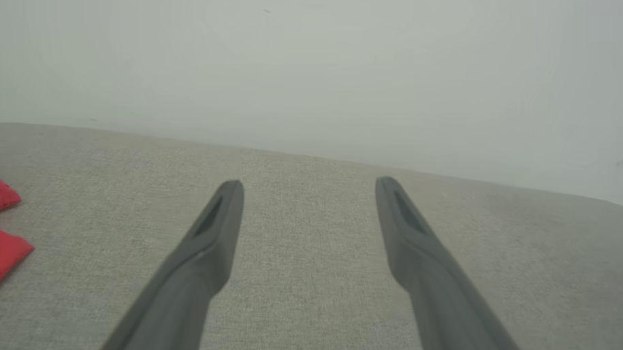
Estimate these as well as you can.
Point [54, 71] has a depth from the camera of 53.4 centimeters.
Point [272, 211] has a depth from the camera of 33.6 centimeters.
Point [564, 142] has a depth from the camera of 67.9 centimeters.
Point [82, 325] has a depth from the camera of 21.0 centimeters.
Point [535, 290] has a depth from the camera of 30.8 centimeters.
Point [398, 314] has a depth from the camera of 25.9 centimeters.
